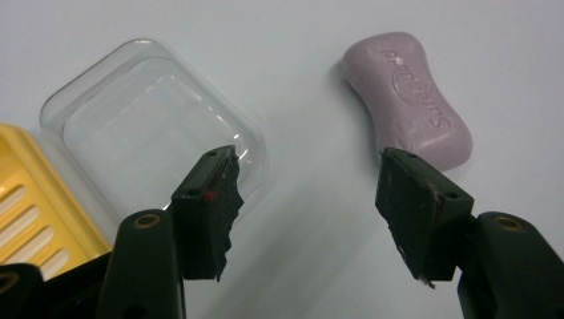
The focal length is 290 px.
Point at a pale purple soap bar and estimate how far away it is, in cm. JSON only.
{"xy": [419, 126], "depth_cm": 14.9}
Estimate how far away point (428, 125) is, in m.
0.149
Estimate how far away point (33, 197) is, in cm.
17.0
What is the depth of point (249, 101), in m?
0.195
